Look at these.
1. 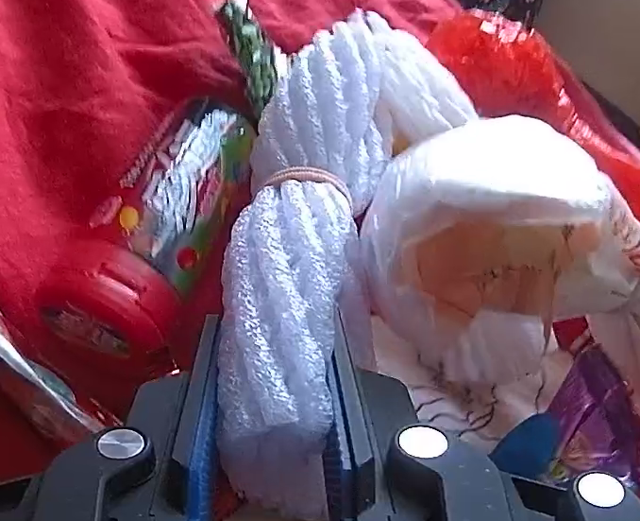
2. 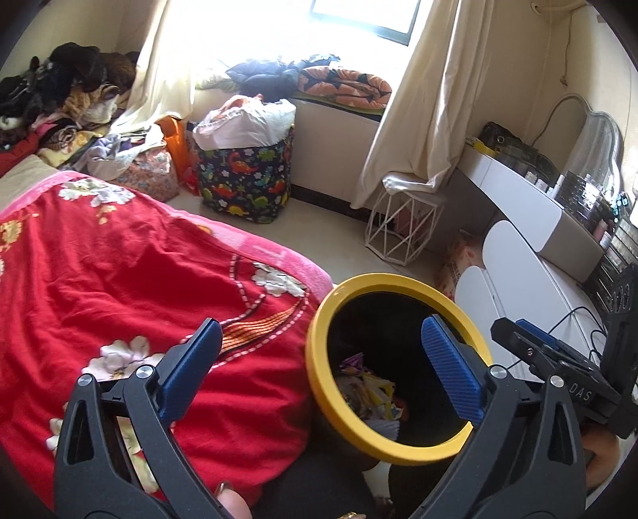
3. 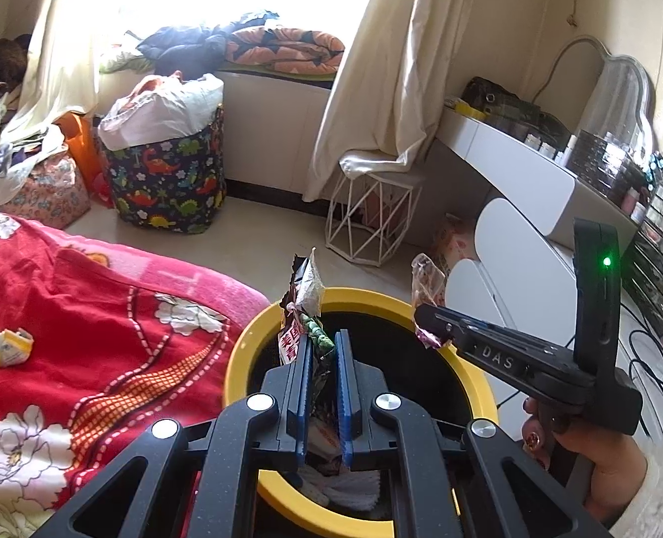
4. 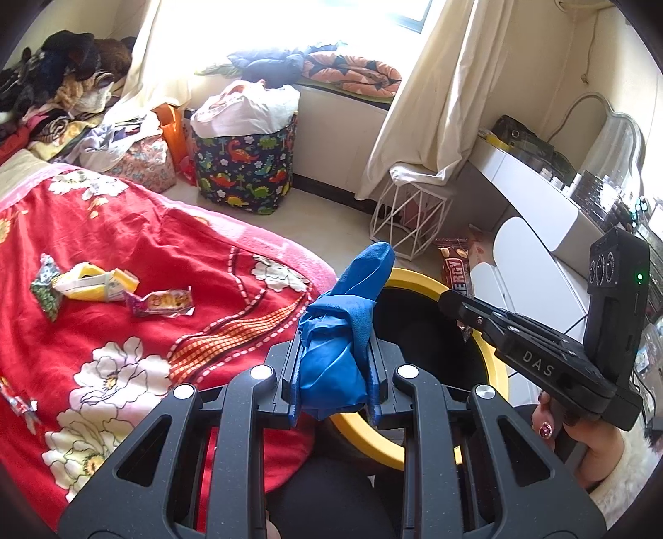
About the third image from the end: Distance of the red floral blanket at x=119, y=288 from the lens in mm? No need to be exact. 239 mm
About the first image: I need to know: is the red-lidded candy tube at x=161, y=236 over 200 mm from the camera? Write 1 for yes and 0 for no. 0
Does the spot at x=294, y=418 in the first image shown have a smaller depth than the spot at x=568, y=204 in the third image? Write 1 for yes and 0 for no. 1
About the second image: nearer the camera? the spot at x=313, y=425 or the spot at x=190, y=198 the spot at x=313, y=425
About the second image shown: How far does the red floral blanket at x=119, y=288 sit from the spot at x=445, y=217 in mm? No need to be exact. 1490 mm
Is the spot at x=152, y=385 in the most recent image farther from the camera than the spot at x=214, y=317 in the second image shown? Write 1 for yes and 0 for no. 0
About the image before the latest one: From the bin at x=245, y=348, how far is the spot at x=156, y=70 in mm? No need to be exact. 1468 mm
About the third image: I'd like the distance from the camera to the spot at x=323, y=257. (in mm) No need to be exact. 1313 mm
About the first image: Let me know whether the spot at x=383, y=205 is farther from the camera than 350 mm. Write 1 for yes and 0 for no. 0
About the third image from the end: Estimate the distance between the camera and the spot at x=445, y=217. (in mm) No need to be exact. 1305 mm
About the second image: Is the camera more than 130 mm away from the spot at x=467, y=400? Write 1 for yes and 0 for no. 0
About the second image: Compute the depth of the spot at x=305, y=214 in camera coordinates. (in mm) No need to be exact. 1480 mm
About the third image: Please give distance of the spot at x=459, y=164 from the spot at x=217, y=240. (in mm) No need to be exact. 1142 mm
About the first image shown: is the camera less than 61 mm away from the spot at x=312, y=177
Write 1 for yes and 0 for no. 0
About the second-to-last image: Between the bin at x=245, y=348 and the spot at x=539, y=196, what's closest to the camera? the bin at x=245, y=348
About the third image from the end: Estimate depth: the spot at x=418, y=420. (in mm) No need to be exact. 329 mm
